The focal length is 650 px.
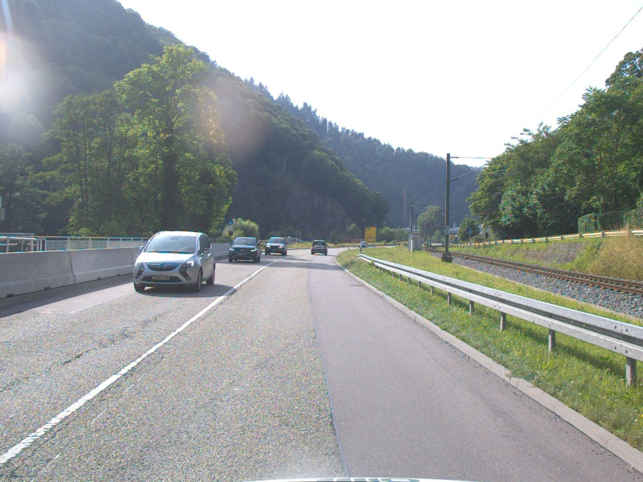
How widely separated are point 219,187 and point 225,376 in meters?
63.0

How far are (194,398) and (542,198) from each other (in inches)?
2404

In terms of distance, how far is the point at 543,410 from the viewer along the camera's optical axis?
5.89 metres

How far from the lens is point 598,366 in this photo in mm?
7449

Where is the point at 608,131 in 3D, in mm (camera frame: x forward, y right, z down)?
(43961, 19605, -7170)

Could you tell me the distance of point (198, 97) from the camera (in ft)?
186

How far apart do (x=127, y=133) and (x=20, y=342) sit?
50369 millimetres

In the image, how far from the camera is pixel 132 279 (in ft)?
75.3

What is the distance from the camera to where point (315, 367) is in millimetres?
7886

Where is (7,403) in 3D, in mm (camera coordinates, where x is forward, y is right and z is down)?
(6086, -2915, 1442)

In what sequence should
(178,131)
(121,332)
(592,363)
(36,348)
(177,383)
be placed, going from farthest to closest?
(178,131) > (121,332) > (36,348) > (592,363) > (177,383)

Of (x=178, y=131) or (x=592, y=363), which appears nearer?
(x=592, y=363)

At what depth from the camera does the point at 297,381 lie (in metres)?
7.17

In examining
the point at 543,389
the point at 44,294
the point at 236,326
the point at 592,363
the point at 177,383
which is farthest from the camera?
the point at 44,294

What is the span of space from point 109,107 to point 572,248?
3734cm

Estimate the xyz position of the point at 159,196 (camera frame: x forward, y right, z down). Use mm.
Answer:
(58522, -14540, -3799)

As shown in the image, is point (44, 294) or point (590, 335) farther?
point (44, 294)

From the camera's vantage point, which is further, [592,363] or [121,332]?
[121,332]

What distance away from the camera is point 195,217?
68882 millimetres

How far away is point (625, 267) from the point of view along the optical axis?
27423mm

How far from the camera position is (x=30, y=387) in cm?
677

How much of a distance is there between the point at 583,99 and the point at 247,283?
3402 cm

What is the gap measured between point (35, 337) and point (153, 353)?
2.39 metres
